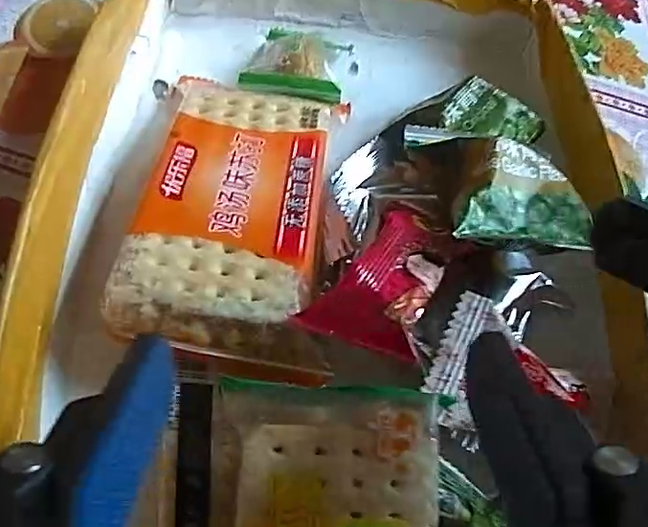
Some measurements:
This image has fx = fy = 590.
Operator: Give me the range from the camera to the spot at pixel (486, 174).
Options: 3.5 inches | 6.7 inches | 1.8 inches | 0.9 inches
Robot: 6.7 inches
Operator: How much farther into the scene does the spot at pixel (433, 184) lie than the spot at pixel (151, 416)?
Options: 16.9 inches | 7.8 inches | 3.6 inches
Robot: 3.6 inches
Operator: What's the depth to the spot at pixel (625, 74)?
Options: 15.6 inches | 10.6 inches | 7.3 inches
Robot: 10.6 inches
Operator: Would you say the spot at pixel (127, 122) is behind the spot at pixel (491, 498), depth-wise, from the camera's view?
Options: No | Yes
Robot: Yes
